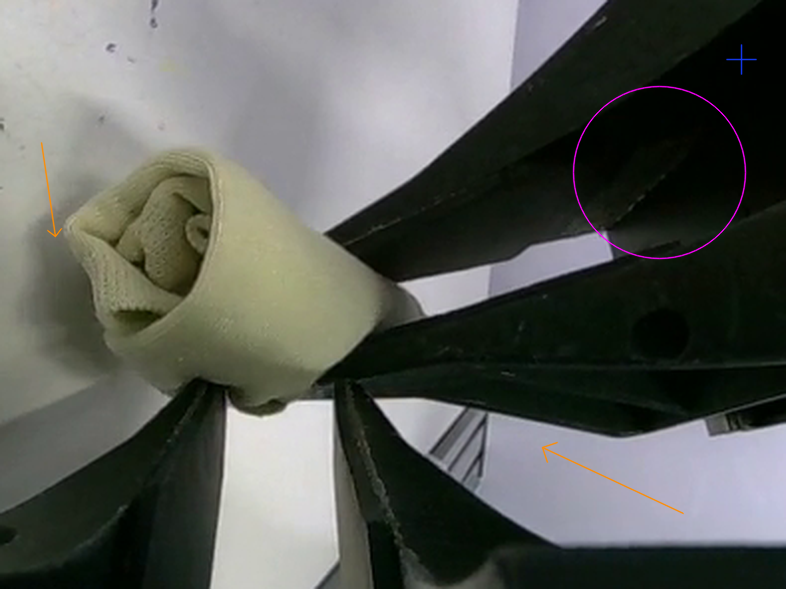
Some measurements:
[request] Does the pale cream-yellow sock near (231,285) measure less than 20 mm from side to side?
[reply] Nope.
